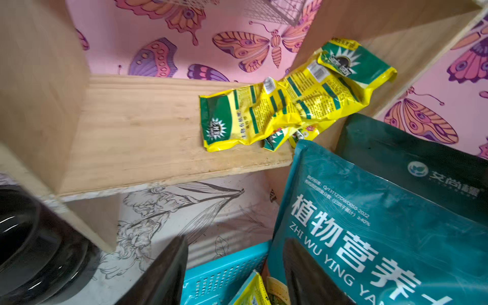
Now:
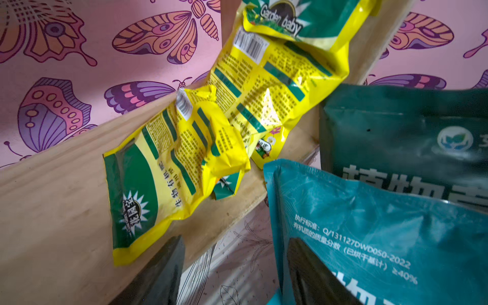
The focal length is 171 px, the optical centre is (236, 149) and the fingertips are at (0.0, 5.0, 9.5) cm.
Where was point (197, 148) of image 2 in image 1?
[268, 110]
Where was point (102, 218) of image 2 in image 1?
[195, 125]
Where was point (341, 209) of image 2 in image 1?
[338, 178]
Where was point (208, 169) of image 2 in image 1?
[273, 121]
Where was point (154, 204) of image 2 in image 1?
[229, 131]
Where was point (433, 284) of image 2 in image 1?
[377, 227]
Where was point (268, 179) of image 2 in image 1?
[297, 152]
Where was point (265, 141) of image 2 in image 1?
[301, 133]
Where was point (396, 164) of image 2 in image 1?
[378, 170]
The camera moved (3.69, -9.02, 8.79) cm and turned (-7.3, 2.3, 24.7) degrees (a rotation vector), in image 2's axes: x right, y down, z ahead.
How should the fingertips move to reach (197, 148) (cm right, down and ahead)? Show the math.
Match in image 1: (268, 110)
Lens distortion: small
Without the rotation = (268, 110) rotated by (7.3, -2.3, -24.7) degrees = (238, 78)
Disparity in y = 78 - 148 = -70 px
Pixels from centre = 78 - 149 = -71 px
Depth = (focal length * move down - pixels from centre * move ahead) / disparity = (171 * (-9.02) - (-71) * 8.79) / (-70) = (-1542.42 - (-624.09)) / (-70) = -918.33 / (-70) = 13.1 cm
Right of the camera = (x - centre x) * depth / focal length = (197 - 236) * 13.1 / 171 = -3.0 cm
Down from the camera = (y - centre y) * depth / focal length = (148 - 149) * 13.1 / 171 = -0.1 cm
Offset = (right, down, depth) - fingertips = (-3.0, -0.1, 13.1) - (0.0, 5.0, 9.5) = (-3.0, -5.1, 3.6) cm
Would closing now pinch that exact spot? no
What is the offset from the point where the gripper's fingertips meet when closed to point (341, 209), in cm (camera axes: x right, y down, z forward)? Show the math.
Match in image 1: (338, 178)
Lens distortion: small
Without the rotation = (338, 178) rotated by (7.3, -2.3, -24.7) degrees = (327, 113)
Disparity in y = 113 - 209 = -96 px
Pixels from centre = 113 - 149 = -36 px
Depth = (focal length * move down - pixels from centre * move ahead) / disparity = (171 * (-9.02) - (-36) * 8.79) / (-96) = (-1542.42 - (-316.44)) / (-96) = -1225.98 / (-96) = 12.8 cm
Right of the camera ~ 7.9 cm
Down from the camera ~ 4.2 cm
Offset = (right, down, depth) - fingertips = (7.9, 4.2, 12.8) - (0.0, 5.0, 9.5) = (7.9, -0.8, 3.3) cm
Would closing now pinch that exact spot? no
